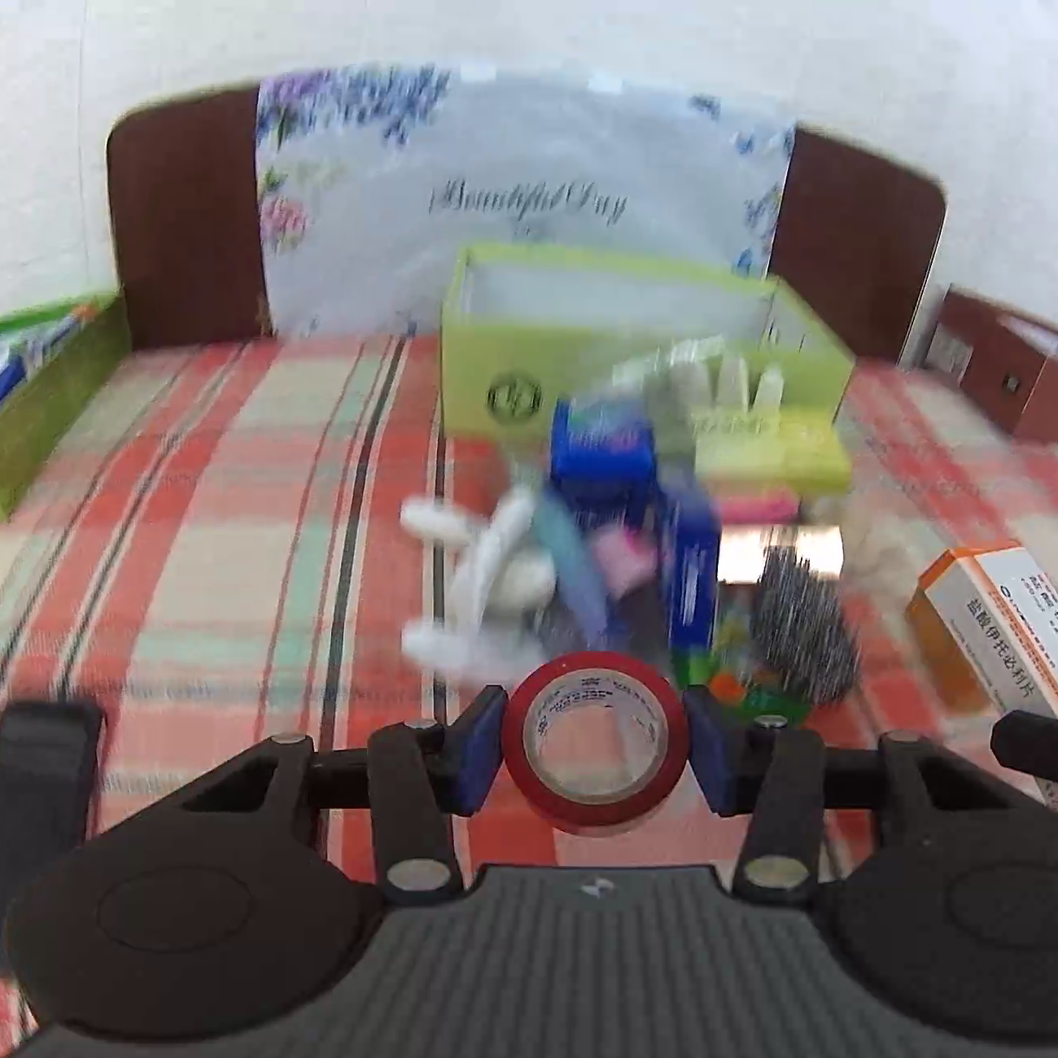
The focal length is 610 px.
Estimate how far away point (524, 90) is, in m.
0.389
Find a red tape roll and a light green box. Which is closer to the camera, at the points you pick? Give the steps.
Red tape roll: at (593, 677), depth ≈ 13.4 cm
Light green box: at (584, 303), depth ≈ 47.7 cm
Compare the depths: 13.4 < 47.7
Closer: red tape roll
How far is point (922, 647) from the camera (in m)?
0.310
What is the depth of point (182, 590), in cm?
26.6
